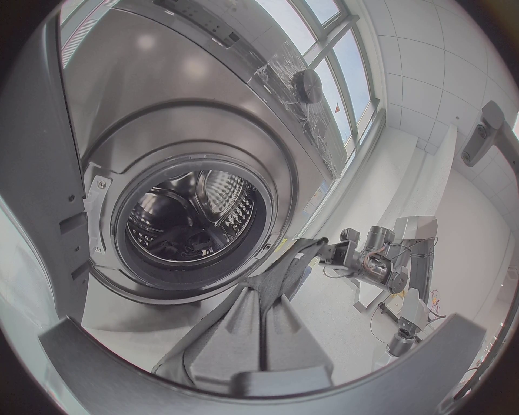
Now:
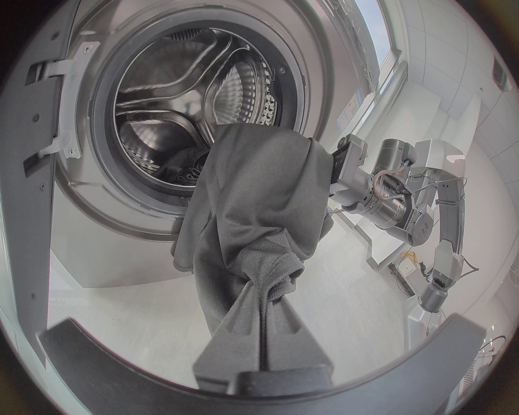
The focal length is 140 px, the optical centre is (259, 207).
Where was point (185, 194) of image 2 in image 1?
[180, 268]
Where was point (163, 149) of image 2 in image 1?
[161, 215]
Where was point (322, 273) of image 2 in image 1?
[305, 324]
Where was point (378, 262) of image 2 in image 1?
[365, 305]
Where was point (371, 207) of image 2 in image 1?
moved
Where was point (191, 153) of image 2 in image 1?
[185, 230]
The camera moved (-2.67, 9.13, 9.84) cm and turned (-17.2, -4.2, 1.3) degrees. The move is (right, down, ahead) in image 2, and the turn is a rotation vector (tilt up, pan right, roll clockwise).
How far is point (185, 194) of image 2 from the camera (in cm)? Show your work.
Same point in image 1: (180, 268)
Lens distortion: too large to triangulate
Depth ≈ 28.1 cm
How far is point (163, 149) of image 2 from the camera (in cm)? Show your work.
Same point in image 1: (161, 215)
Lens distortion: too large to triangulate
Depth ≈ 39.6 cm
